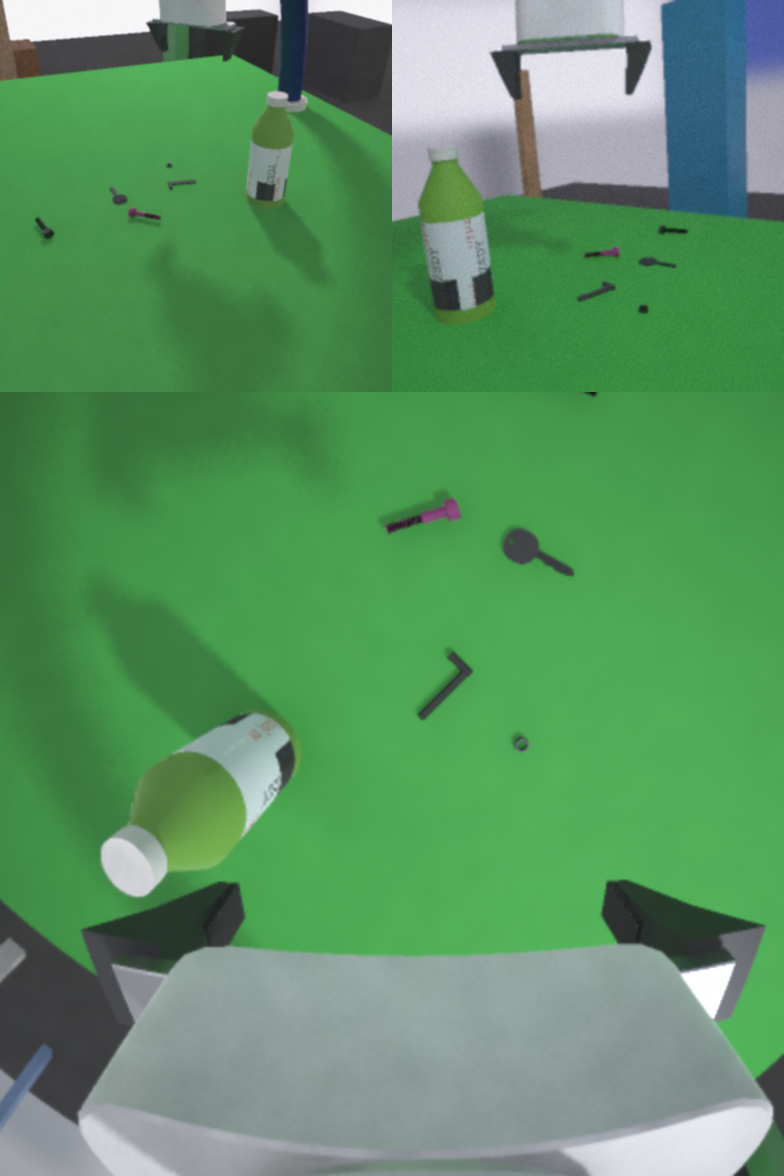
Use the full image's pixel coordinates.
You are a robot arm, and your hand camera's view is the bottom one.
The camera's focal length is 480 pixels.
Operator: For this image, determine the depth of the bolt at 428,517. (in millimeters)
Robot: 276 mm
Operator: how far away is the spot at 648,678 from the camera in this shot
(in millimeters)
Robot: 307 mm
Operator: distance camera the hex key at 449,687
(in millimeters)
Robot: 322 mm
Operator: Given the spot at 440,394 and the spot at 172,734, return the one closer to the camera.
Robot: the spot at 440,394
